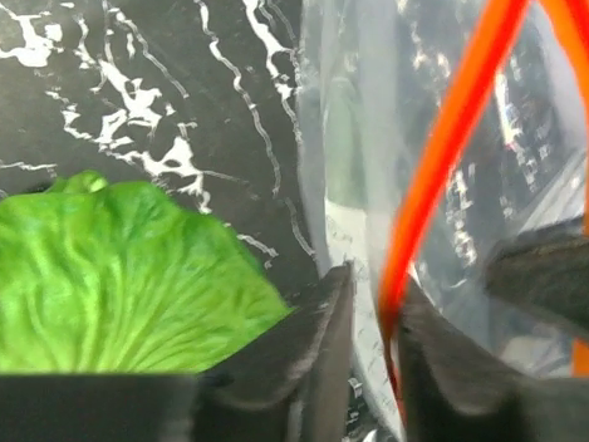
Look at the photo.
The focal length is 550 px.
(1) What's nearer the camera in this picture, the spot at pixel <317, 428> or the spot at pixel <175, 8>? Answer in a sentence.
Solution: Depth-wise, of the spot at pixel <317, 428> and the spot at pixel <175, 8>, the nearer is the spot at pixel <317, 428>.
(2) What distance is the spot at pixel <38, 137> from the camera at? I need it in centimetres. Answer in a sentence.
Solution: The estimated depth of the spot at pixel <38, 137> from the camera is 26.3 centimeters.
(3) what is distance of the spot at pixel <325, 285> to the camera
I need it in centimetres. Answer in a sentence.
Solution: The picture puts the spot at pixel <325, 285> at a depth of 13.1 centimeters.
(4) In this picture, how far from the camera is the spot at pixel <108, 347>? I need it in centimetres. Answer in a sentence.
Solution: The distance between the lens and the spot at pixel <108, 347> is 20.2 centimeters.
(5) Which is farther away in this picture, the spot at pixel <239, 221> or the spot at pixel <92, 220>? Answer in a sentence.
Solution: For the spot at pixel <239, 221> versus the spot at pixel <92, 220>, the deeper object is the spot at pixel <239, 221>.
